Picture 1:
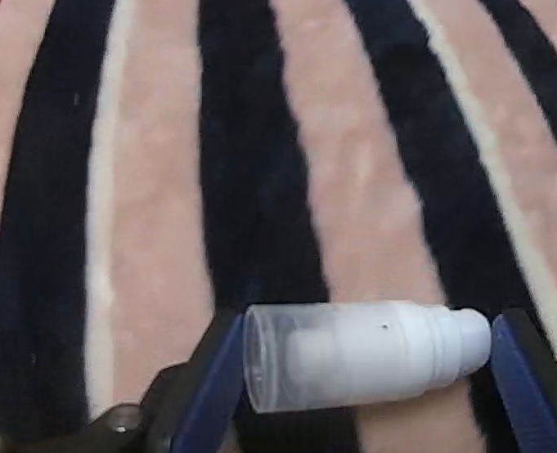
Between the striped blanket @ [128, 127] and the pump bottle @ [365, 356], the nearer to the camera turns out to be the pump bottle.
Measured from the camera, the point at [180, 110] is 17.3 centimetres away.
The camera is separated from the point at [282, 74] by 18.4 centimetres.
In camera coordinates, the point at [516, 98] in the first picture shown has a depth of 18.9 centimetres.
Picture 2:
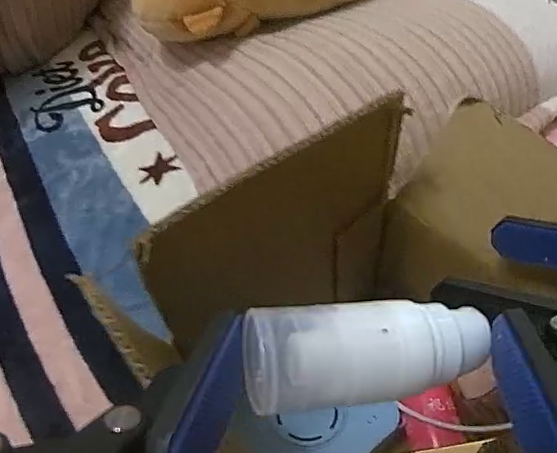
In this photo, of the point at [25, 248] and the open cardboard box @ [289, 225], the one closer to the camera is the open cardboard box @ [289, 225].
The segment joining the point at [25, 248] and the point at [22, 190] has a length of 7.1 centimetres.
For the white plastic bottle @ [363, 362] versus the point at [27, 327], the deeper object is the point at [27, 327].
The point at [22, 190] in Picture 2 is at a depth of 42.7 centimetres.
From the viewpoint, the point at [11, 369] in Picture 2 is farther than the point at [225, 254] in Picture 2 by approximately 11.7 centimetres.
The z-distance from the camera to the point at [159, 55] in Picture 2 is 48.8 centimetres.
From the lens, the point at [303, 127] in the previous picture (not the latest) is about 17.2 centimetres away.
